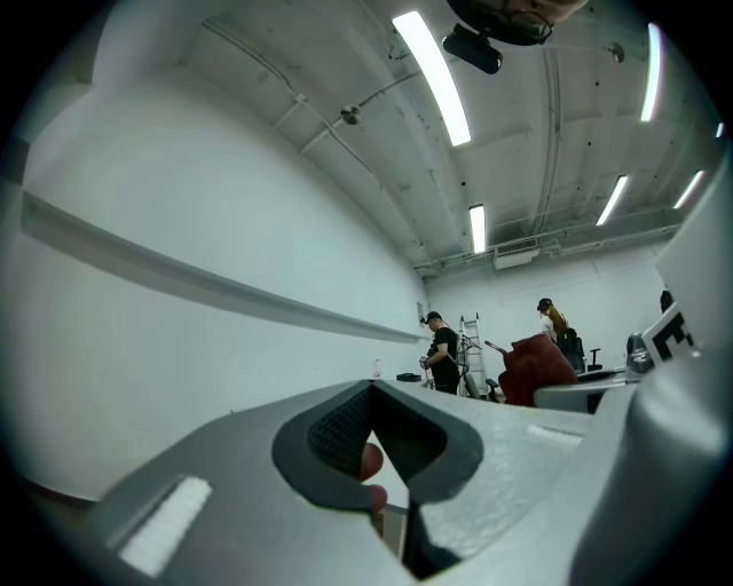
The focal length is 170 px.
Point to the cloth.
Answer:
(536,364)

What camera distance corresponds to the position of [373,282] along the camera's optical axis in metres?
2.227

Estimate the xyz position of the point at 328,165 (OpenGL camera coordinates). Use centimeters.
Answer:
(-47.9, 152.7, -176.0)

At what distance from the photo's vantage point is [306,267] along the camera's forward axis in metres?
1.350

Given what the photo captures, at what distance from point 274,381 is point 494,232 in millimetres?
4302

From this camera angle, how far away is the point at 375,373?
2.033m

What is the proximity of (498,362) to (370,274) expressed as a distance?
3.326 metres

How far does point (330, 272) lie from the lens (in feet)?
5.167

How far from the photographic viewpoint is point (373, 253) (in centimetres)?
241.0

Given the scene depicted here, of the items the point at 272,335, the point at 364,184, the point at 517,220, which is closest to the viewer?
the point at 272,335

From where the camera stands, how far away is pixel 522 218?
253.7cm

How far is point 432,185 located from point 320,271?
6.875ft

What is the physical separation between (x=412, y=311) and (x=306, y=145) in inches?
119.08

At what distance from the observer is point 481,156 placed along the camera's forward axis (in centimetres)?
170.1

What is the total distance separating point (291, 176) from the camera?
4.540 feet

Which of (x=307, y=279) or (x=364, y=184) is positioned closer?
(x=307, y=279)

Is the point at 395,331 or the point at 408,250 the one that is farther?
the point at 408,250

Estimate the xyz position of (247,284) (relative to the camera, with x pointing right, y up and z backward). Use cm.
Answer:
(-72.8, 5.3, -92.4)
